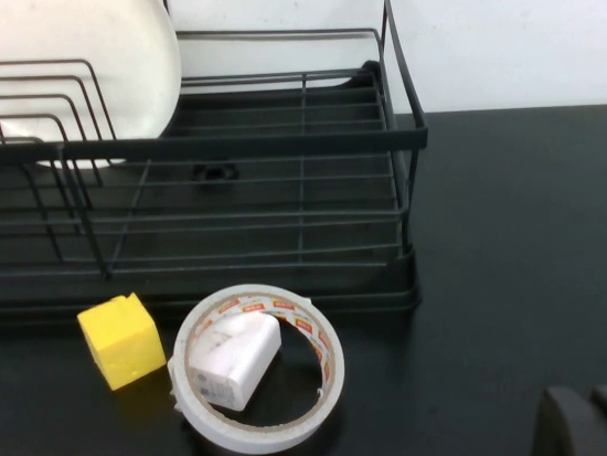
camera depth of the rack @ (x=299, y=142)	14 in
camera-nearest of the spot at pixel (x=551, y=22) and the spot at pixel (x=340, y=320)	the spot at pixel (x=340, y=320)
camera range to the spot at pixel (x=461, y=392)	15 in
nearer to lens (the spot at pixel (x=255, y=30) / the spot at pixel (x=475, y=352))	the spot at pixel (x=475, y=352)
